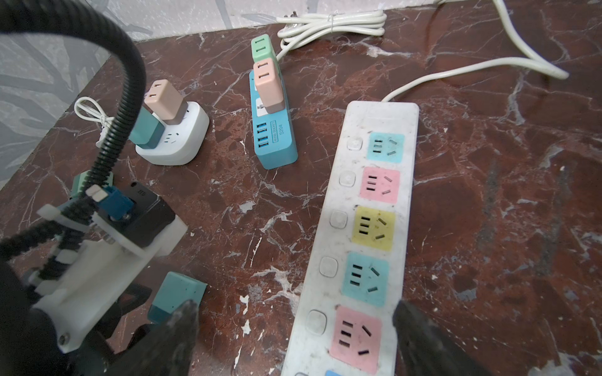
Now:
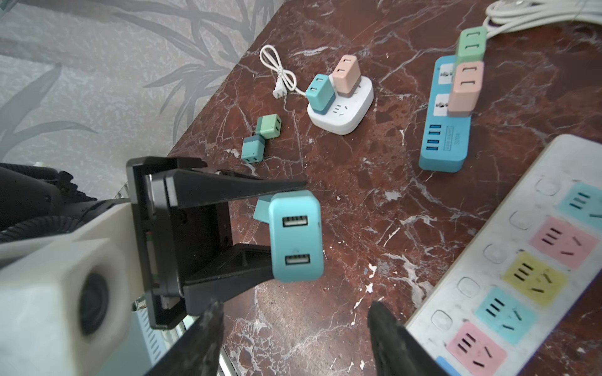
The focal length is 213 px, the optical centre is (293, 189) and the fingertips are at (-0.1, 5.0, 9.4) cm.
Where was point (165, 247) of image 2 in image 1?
out of view
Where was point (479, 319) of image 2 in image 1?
[348, 297]
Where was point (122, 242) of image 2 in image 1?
out of view
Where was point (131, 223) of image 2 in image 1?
out of view
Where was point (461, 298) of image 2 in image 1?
[326, 283]
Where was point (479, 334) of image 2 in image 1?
[353, 315]
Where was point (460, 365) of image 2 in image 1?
[348, 367]
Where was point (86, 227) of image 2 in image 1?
out of view
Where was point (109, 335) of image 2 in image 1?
out of view
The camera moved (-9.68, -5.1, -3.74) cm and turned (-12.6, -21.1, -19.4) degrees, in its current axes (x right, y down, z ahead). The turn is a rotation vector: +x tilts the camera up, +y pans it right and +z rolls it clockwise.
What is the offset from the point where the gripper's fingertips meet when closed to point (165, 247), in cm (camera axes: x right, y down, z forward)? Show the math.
Same point in image 1: out of view, so can't triangulate
Estimated depth ≈ 12.3 cm
Right of the camera = (x − centre x) × depth ÷ focal length = (165 − 293) × 12.3 ÷ 213 = -7.4 cm
Down from the camera = (y − centre y) × depth ÷ focal length = (247 − 189) × 12.3 ÷ 213 = 3.3 cm
From the fingertips = (right, down, depth) − fingertips = (-7.4, 3.3, 12.3) − (-0.1, 5.0, 9.4) = (-7.3, -1.7, 2.9) cm
Would closing now pinch that exact spot? no
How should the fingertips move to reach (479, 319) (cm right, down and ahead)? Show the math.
Same point in image 1: (348, 297)
Lens distortion: small
Corrected for the turn = (348, 297) rotated by (12.6, 21.1, 19.4) degrees = (397, 280)
Shift in x = 397 − 479 = -82 px
Pixels from centre = 397 − 293 = 104 px
Depth = (focal length × move right − pixels from centre × move ahead) ÷ shift = (213 × (-9.68) − 104 × (-3.74)) ÷ (-82) = (-2061.84 − (-388.96)) ÷ (-82) = -1672.88 ÷ (-82) = 20.4 cm
Right of the camera ≈ 18.0 cm
Down from the camera ≈ 11.8 cm
From the fingertips = (right, down, depth) − fingertips = (18.0, 11.8, 20.4) − (-0.1, 5.0, 9.4) = (18.1, 6.8, 11.0) cm
Would closing now pinch that exact spot? no
